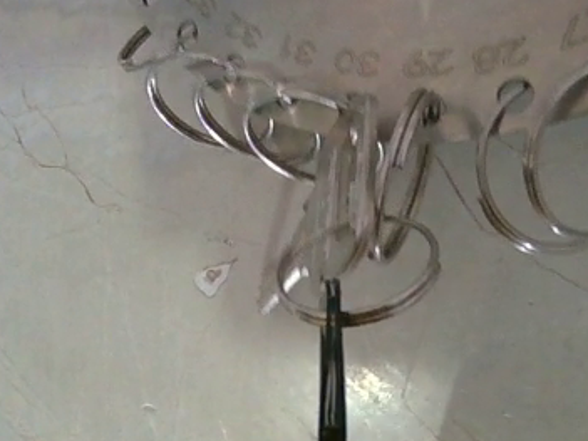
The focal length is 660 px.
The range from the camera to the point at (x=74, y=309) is 0.154 meters.
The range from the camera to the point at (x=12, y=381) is 0.171 meters.
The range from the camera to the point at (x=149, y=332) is 0.141 meters.
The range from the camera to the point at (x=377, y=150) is 0.099 meters.
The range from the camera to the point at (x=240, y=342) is 0.126 meters.
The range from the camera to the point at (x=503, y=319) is 0.097 meters.
